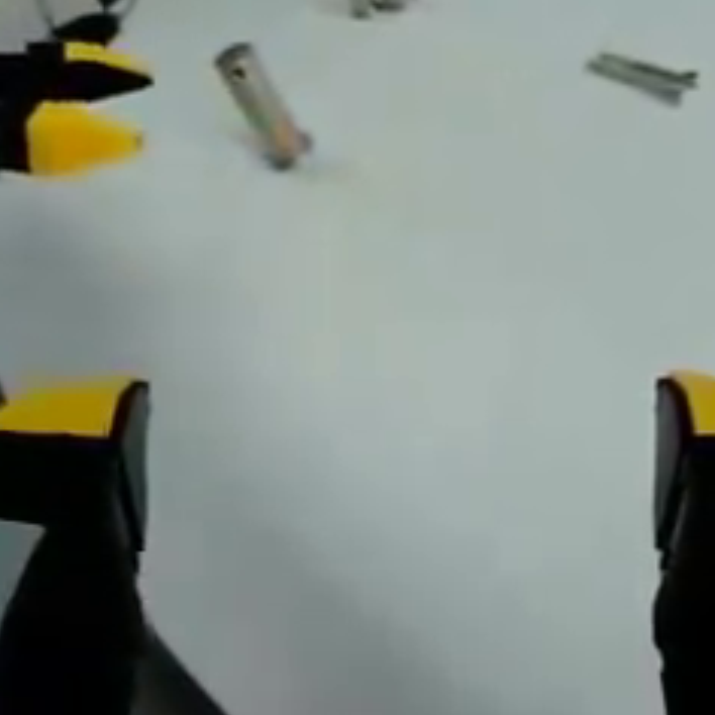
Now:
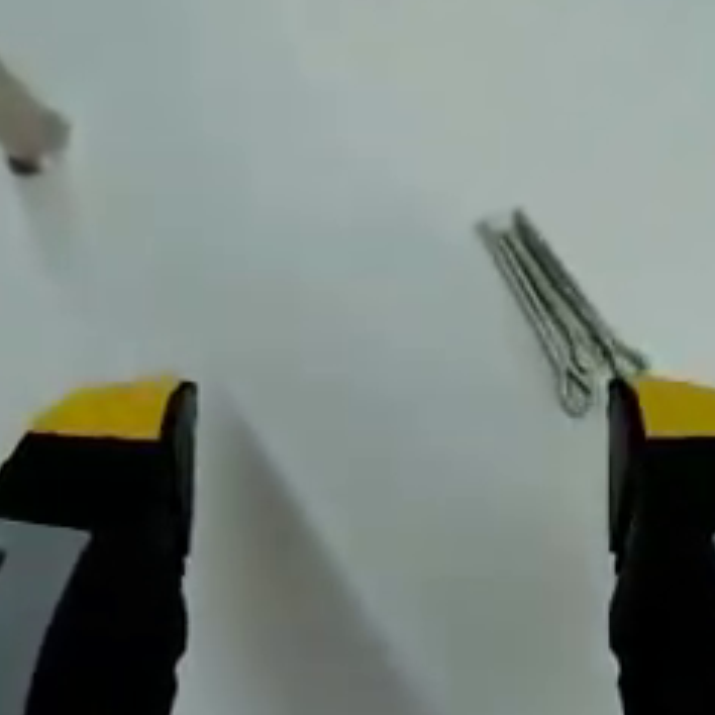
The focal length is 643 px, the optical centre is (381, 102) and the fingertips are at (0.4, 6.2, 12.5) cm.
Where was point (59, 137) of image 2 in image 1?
[307, 147]
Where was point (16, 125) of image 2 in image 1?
[282, 133]
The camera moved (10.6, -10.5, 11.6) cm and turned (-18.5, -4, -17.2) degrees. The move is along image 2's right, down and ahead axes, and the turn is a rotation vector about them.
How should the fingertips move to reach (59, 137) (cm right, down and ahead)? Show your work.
In image 1: (307, 147)
Lens distortion: too large to triangulate
Depth ≈ 20.0 cm
Right of the camera ≈ -11.0 cm
Down from the camera ≈ 1.2 cm
From the fingertips = (right, down, depth) − fingertips = (-11.0, 1.2, 20.0) − (0.4, 6.2, 12.5) = (-11.4, -5.0, 7.5) cm
Between the fingers? no
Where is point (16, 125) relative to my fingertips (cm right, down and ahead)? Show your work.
In image 1: (282, 133)
Lens distortion: too large to triangulate
Depth ≈ 18.2 cm
Right of the camera ≈ -11.7 cm
Down from the camera ≈ 0.7 cm
From the fingertips = (right, down, depth) − fingertips = (-11.7, 0.7, 18.2) − (0.4, 6.2, 12.5) = (-12.1, -5.5, 5.7) cm
Between the fingers? no
